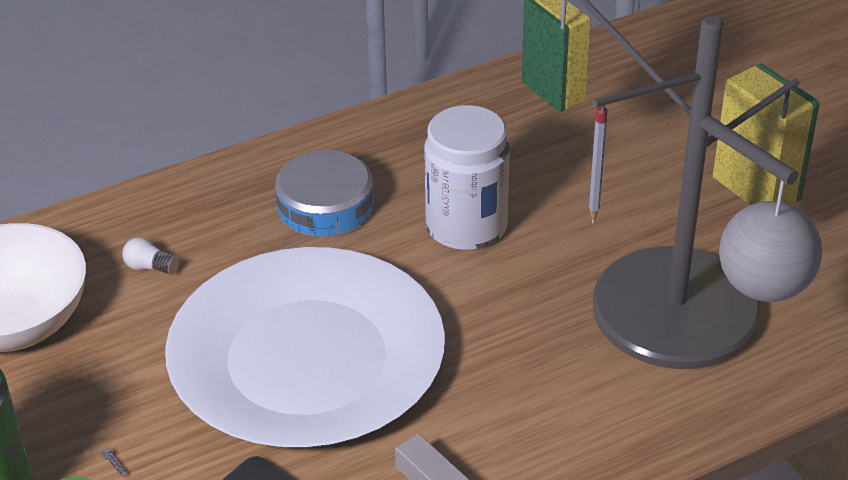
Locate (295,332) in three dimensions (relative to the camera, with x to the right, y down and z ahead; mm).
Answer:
(-104, 75, 1290)

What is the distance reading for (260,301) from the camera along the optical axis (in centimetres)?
131.3

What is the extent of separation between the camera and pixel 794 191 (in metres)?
1.307

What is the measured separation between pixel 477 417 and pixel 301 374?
144 mm

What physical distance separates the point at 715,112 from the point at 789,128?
0.261 meters

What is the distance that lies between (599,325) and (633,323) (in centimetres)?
2.8

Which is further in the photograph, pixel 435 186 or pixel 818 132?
pixel 818 132

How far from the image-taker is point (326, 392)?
1.241 m

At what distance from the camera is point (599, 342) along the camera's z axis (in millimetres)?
1283

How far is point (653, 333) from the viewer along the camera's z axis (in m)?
1.270

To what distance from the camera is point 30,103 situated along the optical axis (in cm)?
287.3

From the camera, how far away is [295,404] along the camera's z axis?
48.51 inches

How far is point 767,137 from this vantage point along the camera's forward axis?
4.143 ft

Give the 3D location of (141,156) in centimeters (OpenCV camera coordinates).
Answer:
(-48.8, -14.4, 275.6)

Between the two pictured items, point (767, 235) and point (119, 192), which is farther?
point (119, 192)

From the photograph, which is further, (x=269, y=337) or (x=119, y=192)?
(x=119, y=192)

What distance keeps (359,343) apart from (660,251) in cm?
26.9
